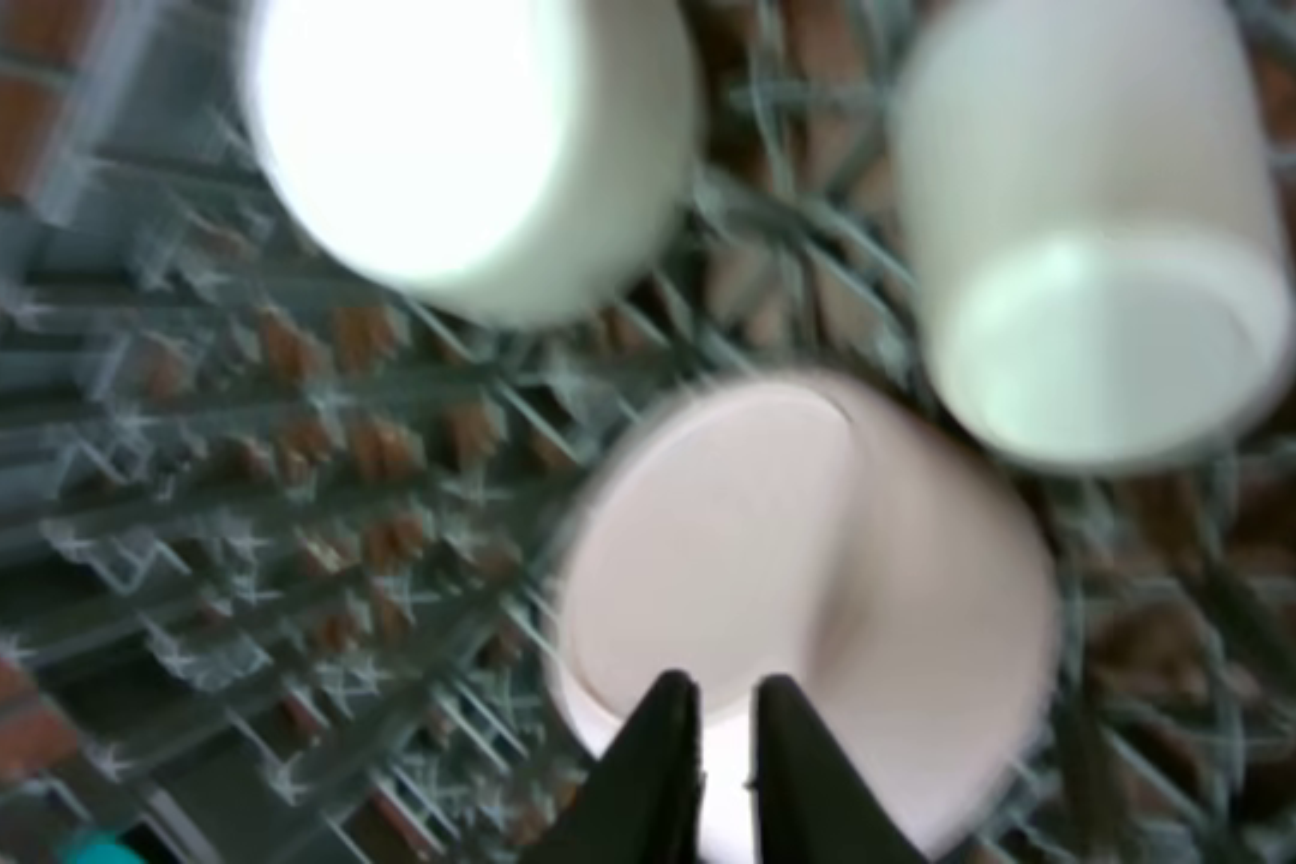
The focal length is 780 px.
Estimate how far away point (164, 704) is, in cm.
33.0
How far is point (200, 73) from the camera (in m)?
0.274
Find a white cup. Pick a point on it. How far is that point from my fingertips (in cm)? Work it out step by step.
Where the fingertips would meet: at (721, 715), depth ≈ 9.5 cm
White cup: at (476, 135), depth ≈ 18.3 cm
Ahead = object depth - fingertip depth = 18.3 - 9.5 = 8.8 cm
Right of the fingertips ≈ -5.8 cm
Down from the fingertips ≈ -10.4 cm
Distance = √(ahead² + right² + down²) = √(8.8² + (-5.8)² + (-10.4)²) = 14.8 cm
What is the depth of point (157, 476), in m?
0.334
